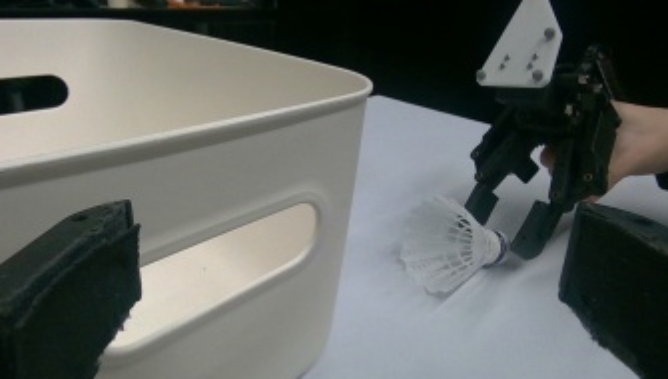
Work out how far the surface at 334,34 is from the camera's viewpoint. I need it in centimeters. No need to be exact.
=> 114
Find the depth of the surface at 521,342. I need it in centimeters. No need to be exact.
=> 27
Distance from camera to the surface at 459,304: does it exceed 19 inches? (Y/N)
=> N
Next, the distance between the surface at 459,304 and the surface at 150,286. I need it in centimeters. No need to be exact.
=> 21
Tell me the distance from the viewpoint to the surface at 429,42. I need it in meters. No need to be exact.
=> 0.92
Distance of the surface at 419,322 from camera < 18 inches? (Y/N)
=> Y
